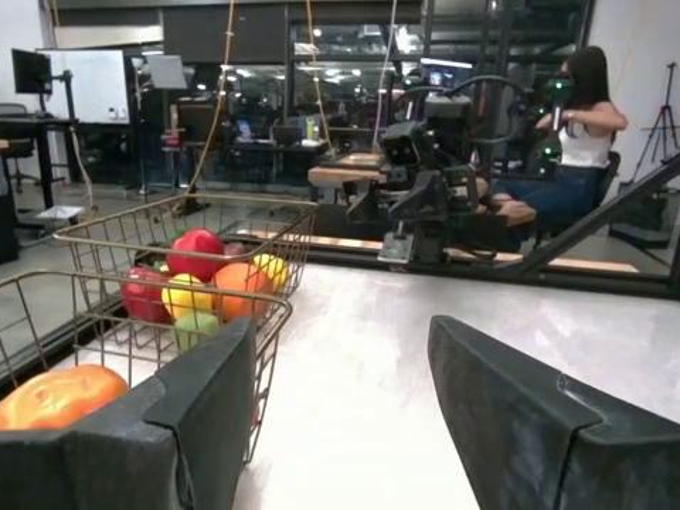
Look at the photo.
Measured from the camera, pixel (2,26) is 4190 millimetres away.
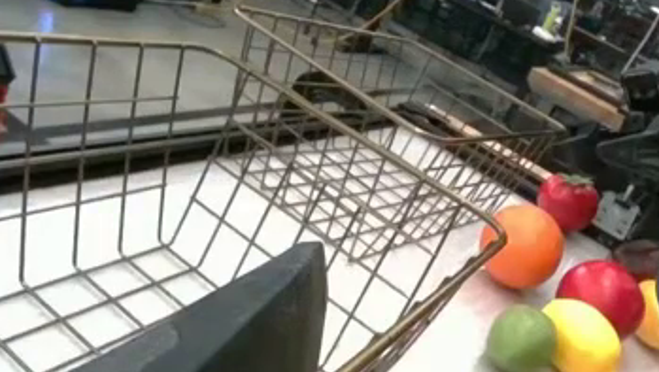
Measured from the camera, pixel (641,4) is 4030 millimetres away.
